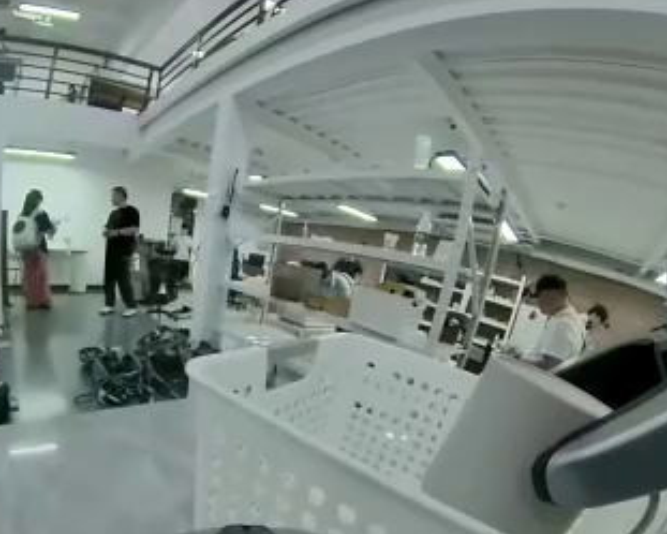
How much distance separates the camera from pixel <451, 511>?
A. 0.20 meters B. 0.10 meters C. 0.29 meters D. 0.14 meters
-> B. 0.10 meters
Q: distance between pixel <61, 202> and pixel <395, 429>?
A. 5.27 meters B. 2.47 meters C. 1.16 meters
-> A. 5.27 meters
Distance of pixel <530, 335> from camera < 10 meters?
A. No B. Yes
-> B. Yes
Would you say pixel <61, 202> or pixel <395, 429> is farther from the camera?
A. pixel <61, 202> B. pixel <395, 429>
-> A. pixel <61, 202>
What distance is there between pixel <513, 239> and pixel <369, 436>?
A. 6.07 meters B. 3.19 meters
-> A. 6.07 meters
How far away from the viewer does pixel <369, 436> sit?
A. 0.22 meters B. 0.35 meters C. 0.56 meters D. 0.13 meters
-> B. 0.35 meters
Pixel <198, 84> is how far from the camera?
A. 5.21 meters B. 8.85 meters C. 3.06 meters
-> C. 3.06 meters
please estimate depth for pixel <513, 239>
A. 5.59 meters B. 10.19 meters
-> A. 5.59 meters
